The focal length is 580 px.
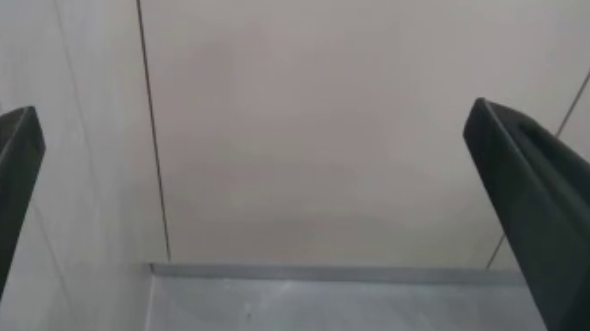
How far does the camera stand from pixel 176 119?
538 mm

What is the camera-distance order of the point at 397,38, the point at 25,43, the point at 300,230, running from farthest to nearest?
the point at 300,230 → the point at 397,38 → the point at 25,43

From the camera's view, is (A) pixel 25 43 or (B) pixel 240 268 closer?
(A) pixel 25 43

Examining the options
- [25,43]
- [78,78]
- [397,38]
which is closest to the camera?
[25,43]

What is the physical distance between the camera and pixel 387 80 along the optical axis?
53.1cm

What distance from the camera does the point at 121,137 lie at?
0.544 meters

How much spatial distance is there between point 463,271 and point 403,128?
0.340 meters

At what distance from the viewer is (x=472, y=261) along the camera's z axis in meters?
0.757

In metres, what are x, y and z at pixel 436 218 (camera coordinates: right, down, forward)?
(0.158, 0.060, 0.686)

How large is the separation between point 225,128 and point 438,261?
13.80 inches

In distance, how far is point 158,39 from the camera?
18.58 inches

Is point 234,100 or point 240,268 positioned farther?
point 240,268

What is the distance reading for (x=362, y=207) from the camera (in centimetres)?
66.2

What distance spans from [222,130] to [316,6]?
0.508ft

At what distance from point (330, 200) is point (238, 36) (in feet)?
0.785

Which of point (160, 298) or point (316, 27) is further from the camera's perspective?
point (160, 298)

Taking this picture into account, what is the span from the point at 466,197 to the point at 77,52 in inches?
17.74

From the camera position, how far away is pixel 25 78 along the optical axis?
0.288m

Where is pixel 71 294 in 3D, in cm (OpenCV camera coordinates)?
(-16.3, 9.5, 40.5)

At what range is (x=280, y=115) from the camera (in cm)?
54.7

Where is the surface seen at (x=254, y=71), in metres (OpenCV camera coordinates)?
(-0.037, -0.083, 0.506)

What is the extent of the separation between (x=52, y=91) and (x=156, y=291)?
49.5 cm

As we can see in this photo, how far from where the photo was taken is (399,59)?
0.515m
